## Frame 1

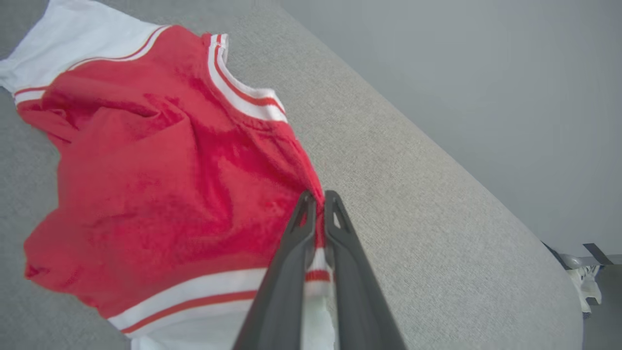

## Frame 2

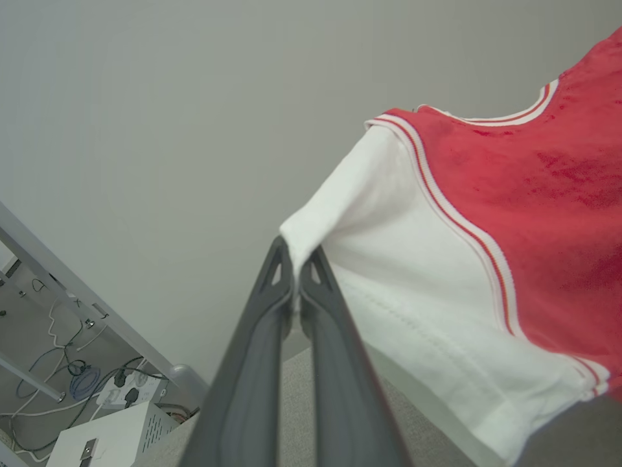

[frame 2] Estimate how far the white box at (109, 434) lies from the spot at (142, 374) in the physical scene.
11.4 inches.
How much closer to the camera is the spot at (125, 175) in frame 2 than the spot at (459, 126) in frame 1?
2.9 inches.
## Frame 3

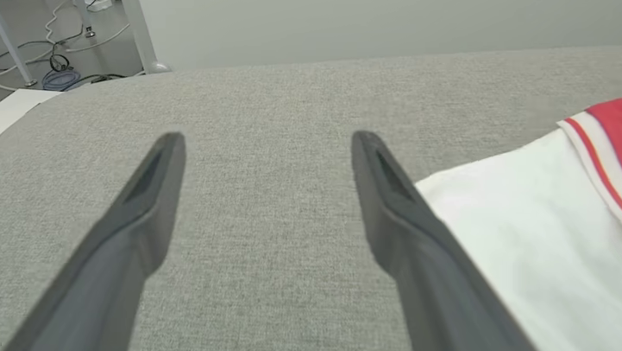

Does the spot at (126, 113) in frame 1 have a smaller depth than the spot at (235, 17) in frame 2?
Yep.
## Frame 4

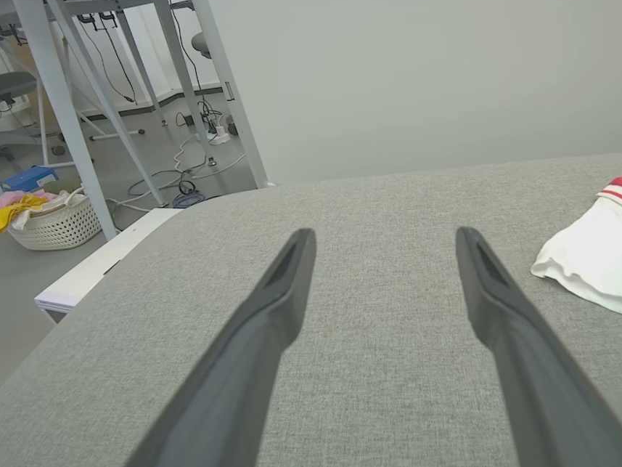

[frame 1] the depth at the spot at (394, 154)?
11.6 inches.
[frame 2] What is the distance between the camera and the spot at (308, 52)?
16.4 inches.
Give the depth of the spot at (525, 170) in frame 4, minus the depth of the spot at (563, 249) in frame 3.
5.9 inches.
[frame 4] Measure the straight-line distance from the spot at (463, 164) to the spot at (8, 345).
45.1 inches.
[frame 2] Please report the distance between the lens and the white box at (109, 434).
25.3 inches.
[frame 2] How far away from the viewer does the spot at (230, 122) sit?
16.9 inches.
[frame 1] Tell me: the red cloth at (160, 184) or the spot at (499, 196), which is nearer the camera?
The red cloth at (160, 184).
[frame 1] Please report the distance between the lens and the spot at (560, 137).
14.9 inches.
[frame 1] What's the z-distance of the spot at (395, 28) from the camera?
17.8 inches.
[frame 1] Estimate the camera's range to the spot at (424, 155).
12.4 inches.
